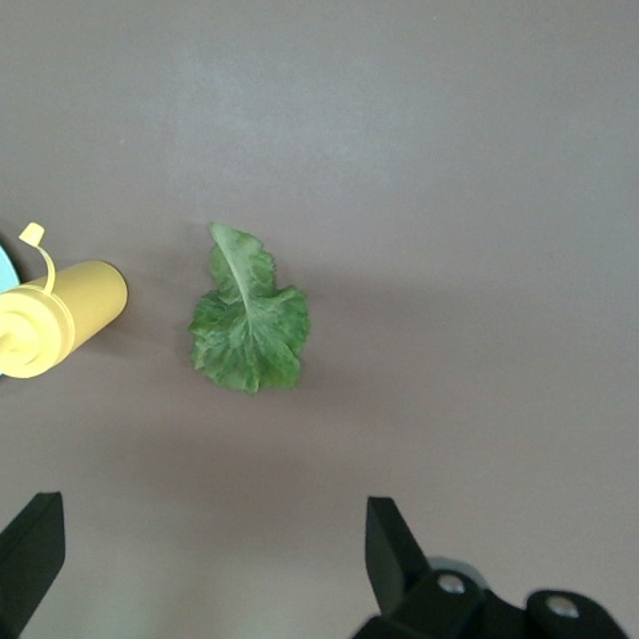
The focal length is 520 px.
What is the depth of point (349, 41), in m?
0.45
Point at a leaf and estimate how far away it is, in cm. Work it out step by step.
Pixel: (248, 329)
Edges: (236, 389), (265, 252)
Span in pixels = √((265 - 236)² + (389 - 252)²) = 140 px
Real span ≈ 14.1 cm
Distance from the camera = focal length · real span / span in pixels = 520 · 14.1 / 140 = 52.4 cm
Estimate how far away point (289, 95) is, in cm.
45.9
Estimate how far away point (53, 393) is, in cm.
54.2
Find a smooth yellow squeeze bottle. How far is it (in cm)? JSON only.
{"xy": [32, 325], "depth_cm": 34.6}
